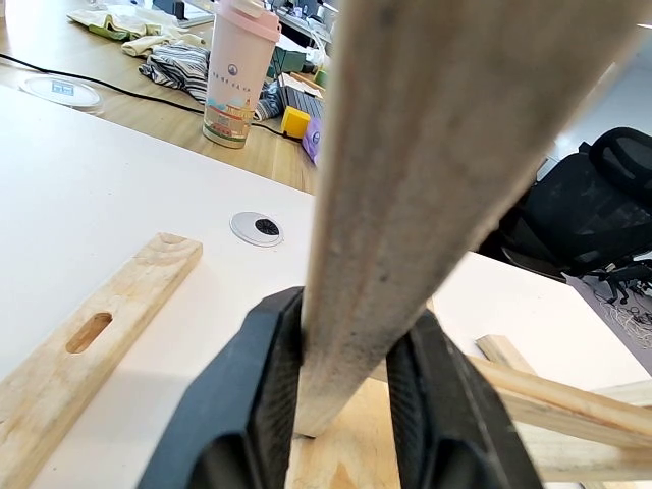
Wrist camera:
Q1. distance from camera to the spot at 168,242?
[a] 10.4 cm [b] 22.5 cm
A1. b

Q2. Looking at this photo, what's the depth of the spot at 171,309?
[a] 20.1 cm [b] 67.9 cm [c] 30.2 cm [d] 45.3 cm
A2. a

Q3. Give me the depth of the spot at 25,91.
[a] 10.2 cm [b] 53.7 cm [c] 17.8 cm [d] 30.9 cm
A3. d

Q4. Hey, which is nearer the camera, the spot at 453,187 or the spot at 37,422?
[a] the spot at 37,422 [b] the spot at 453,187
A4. b

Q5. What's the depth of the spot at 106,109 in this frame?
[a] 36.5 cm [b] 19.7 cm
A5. a

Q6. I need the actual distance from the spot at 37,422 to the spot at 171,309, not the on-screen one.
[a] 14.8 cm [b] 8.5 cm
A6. b

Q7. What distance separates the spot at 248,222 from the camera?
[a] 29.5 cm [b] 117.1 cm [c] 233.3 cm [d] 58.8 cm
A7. a

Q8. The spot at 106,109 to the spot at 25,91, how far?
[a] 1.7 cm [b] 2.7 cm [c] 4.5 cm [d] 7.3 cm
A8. d

